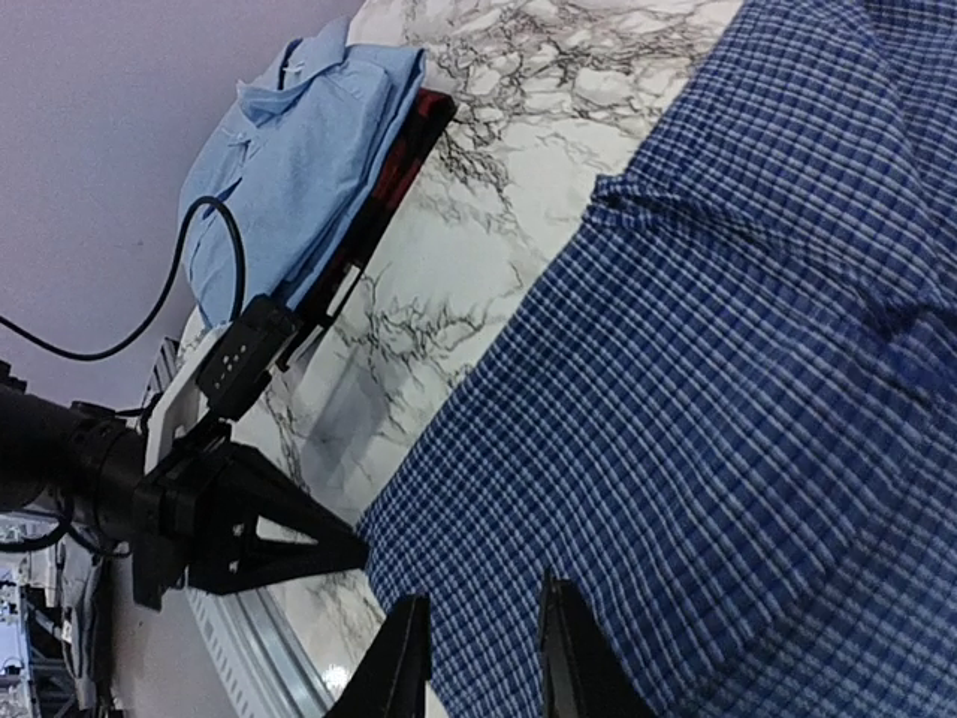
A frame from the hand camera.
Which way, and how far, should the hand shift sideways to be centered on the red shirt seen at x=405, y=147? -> 3.8 cm to the left
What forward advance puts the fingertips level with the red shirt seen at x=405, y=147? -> 27.5 cm
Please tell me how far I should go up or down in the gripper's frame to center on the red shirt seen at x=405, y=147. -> 7.1 cm up
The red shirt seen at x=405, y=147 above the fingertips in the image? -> yes
